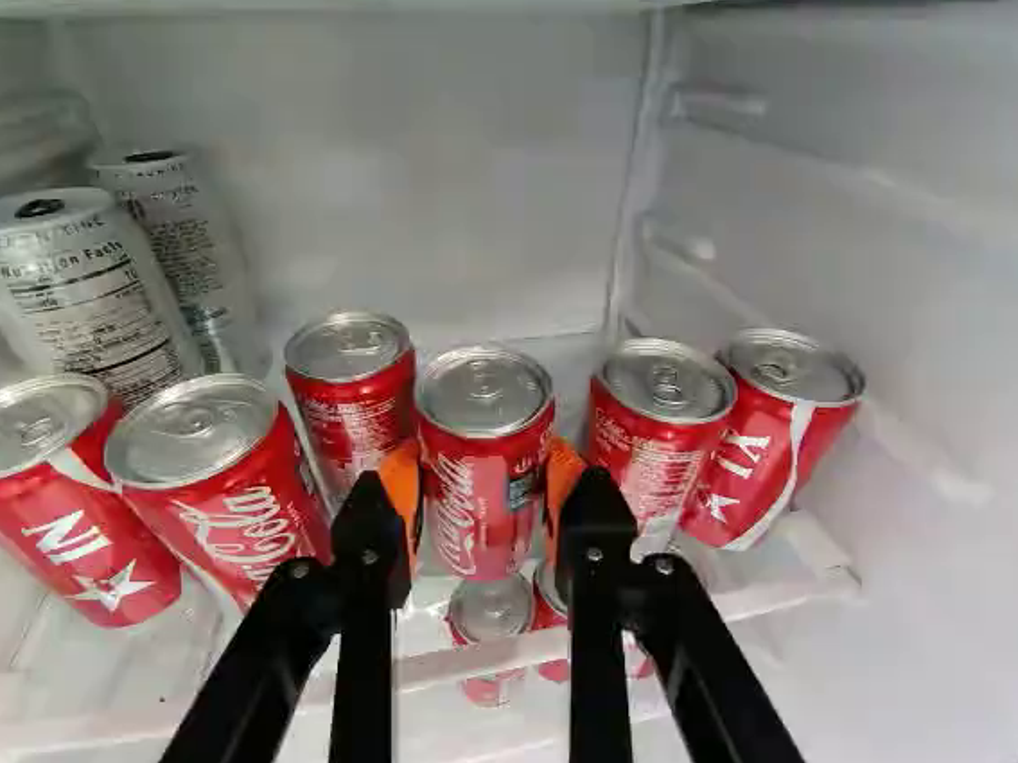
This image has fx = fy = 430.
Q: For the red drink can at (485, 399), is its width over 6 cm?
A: No.
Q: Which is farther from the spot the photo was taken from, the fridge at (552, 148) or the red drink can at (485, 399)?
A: fridge
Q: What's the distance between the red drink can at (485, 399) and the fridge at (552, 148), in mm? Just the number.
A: 260
